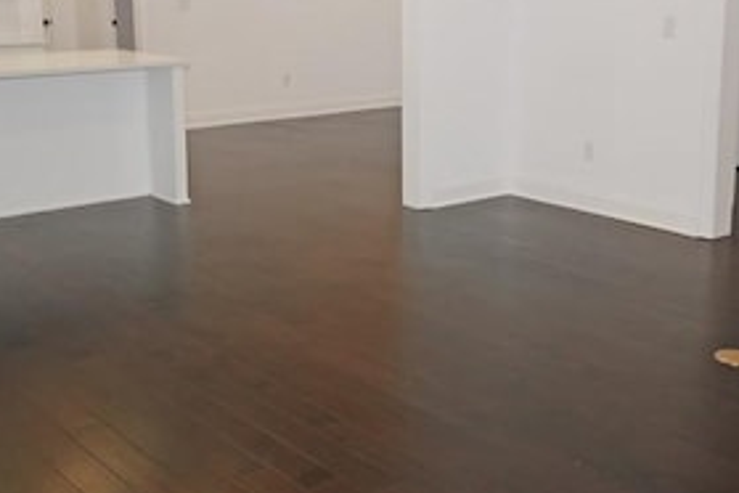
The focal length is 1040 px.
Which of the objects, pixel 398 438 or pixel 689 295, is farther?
pixel 689 295

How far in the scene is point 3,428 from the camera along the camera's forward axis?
342cm

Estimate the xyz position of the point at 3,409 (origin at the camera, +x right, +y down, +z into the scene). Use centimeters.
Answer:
(-124, 55, 357)

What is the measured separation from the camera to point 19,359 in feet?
13.2

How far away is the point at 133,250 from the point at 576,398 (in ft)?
9.19

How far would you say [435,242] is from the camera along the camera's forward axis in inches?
222

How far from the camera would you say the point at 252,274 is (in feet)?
16.7

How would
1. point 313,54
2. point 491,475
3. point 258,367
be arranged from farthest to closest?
point 313,54
point 258,367
point 491,475

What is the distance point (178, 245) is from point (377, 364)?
2075 millimetres

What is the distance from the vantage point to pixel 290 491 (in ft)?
9.74

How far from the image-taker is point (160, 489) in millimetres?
3002

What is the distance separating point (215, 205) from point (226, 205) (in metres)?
0.07

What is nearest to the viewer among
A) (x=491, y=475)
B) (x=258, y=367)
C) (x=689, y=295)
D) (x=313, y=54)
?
(x=491, y=475)

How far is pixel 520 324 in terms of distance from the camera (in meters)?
4.31

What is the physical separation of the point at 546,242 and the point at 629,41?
1.31 metres

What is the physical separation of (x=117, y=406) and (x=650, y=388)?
1.84 metres

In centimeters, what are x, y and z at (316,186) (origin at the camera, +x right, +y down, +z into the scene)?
(-36, -41, 714)

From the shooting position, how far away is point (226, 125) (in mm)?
9926

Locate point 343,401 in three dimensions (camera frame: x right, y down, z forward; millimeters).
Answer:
(-90, 525, 3574)

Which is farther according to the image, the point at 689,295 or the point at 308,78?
the point at 308,78

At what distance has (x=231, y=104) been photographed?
10.1m

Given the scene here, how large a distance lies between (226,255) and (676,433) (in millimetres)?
2764
